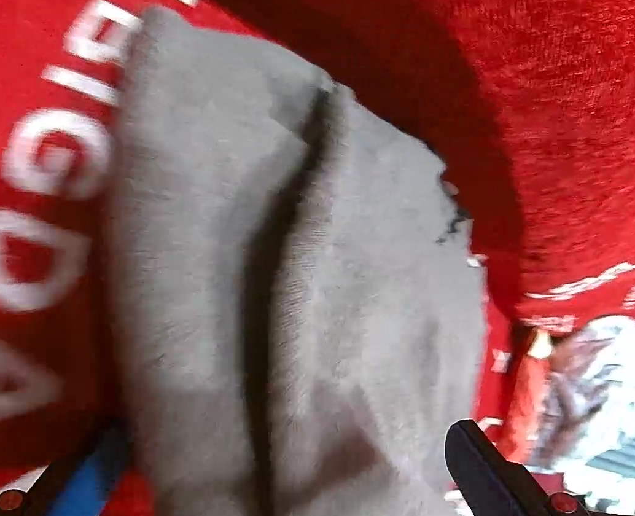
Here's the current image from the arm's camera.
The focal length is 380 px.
I'd like the distance from the camera to pixel (x=194, y=274). Use a full sentence. Answer: In this image, the depth of pixel (x=194, y=274) is roughly 10.1 centimeters.
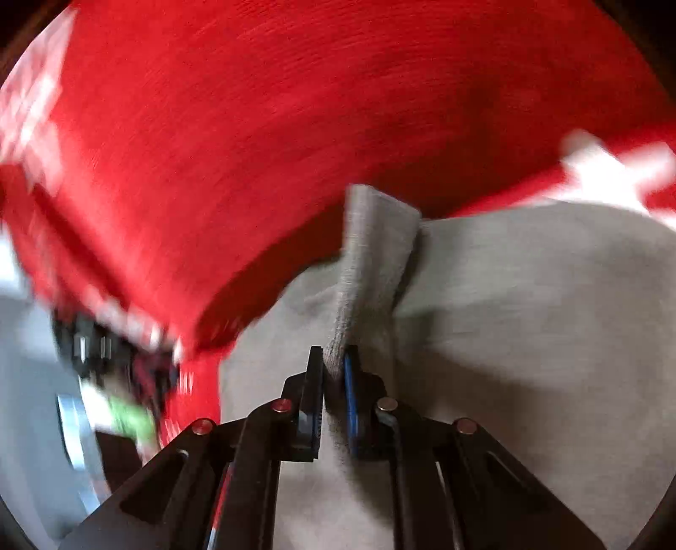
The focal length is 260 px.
I'd like the distance from the camera to pixel (x=500, y=405). Use a full sentence. Answer: In this image, the depth of pixel (x=500, y=405) is roughly 10.1 centimeters.
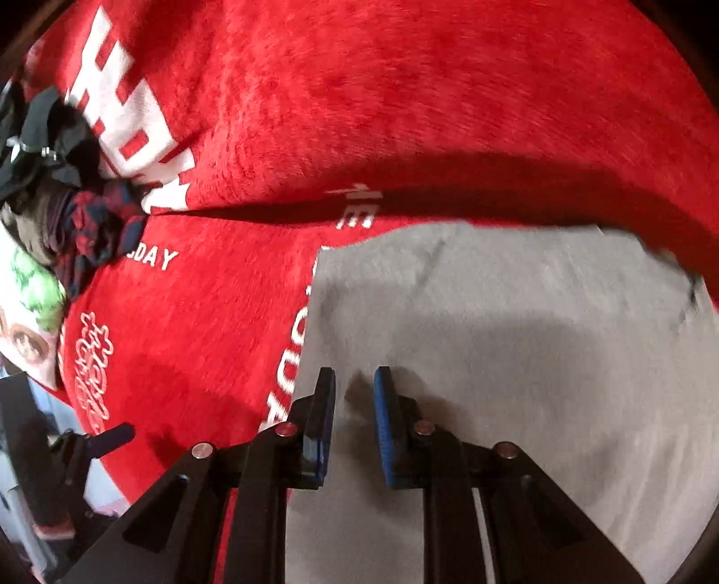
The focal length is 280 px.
I'd like the distance from the camera to pixel (x=307, y=438). Use a full sentence. Answer: In this image, the depth of pixel (x=307, y=438) is roughly 7.5 centimeters.
